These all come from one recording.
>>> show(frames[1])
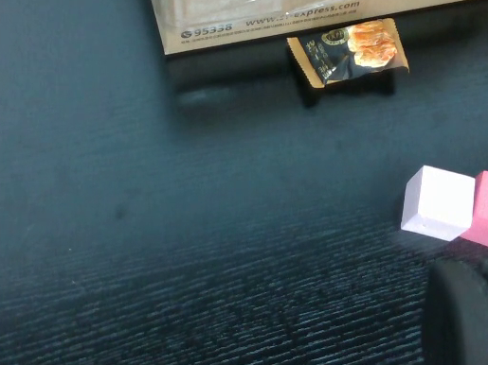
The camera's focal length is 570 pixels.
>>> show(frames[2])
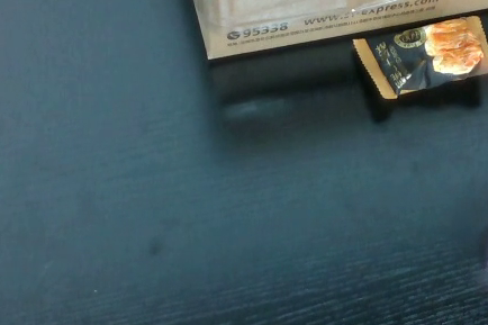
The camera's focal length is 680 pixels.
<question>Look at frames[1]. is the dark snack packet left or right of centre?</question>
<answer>right</answer>
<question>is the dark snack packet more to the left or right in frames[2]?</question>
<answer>right</answer>
